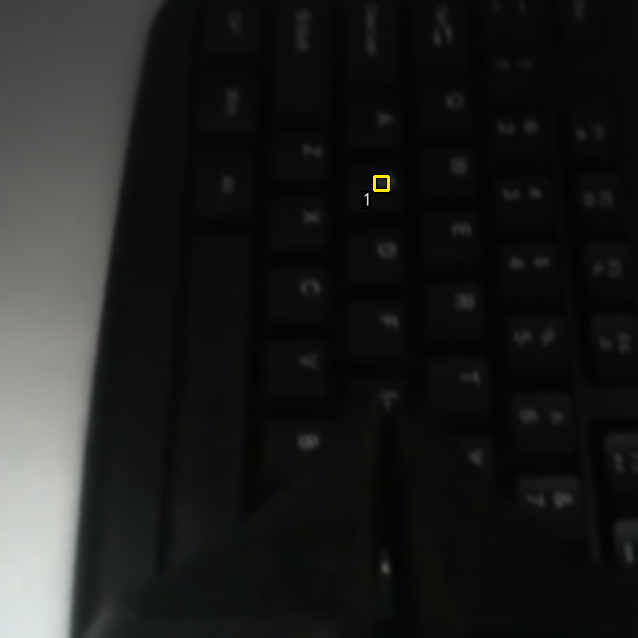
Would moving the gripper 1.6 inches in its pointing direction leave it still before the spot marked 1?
yes
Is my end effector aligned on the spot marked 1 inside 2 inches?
yes
